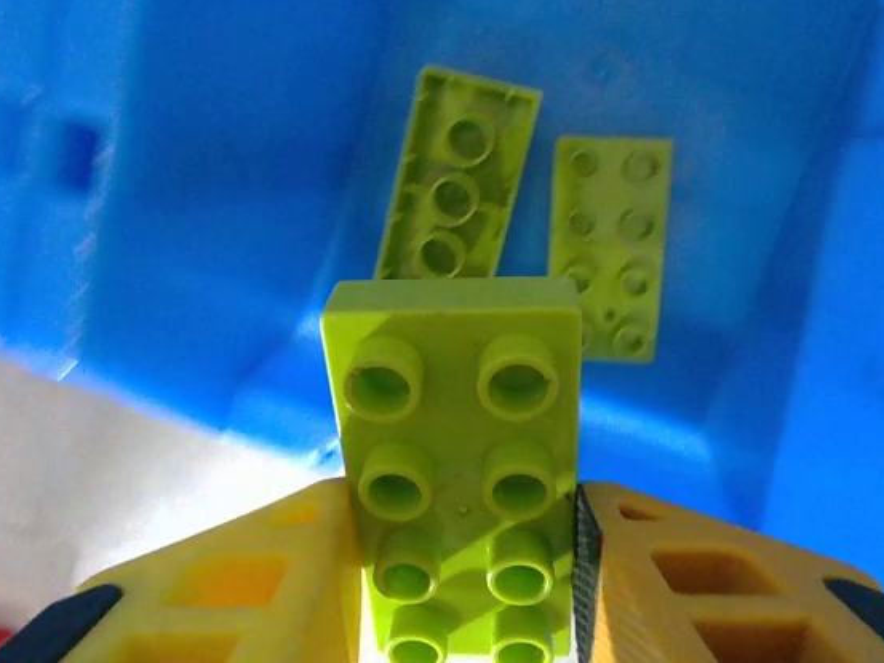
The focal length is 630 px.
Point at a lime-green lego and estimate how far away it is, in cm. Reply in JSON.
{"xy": [454, 376], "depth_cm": 7.6}
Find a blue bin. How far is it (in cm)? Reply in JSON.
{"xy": [187, 67], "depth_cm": 9.4}
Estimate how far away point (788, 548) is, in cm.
6.9
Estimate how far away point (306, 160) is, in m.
0.152
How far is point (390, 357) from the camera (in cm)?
7.2
